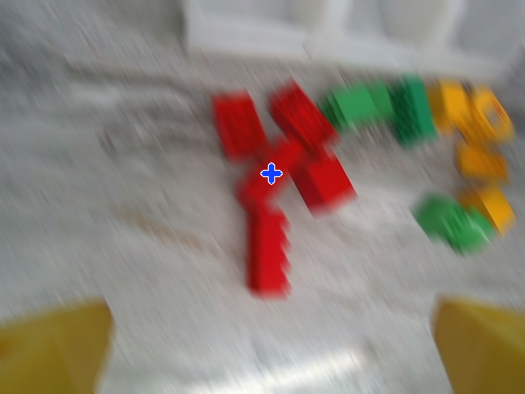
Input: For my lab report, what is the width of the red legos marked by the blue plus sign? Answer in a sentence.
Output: The span of the red legos marked by the blue plus sign from edge to edge is 1.0 inches.
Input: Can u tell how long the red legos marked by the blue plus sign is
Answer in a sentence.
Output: Along its longest axis, the red legos marked by the blue plus sign measures 2.7 inches.
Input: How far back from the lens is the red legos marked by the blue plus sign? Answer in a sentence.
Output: The z-distance from the camera to the red legos marked by the blue plus sign is 10.0 inches.
